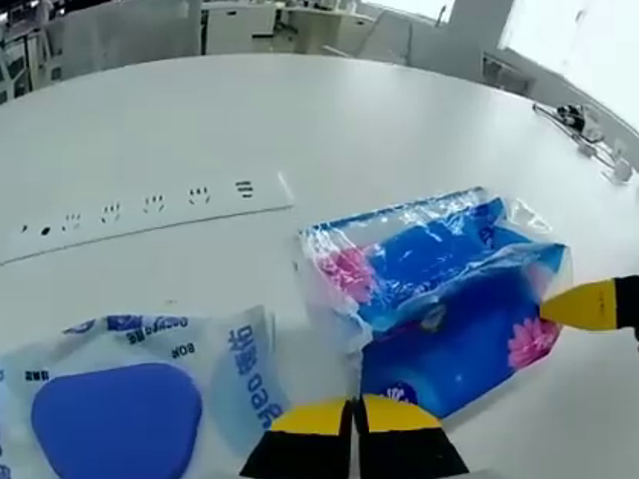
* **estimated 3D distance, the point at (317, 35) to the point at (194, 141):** 125.4 inches
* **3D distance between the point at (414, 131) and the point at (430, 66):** 33.6 inches
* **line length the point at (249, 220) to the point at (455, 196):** 6.3 inches
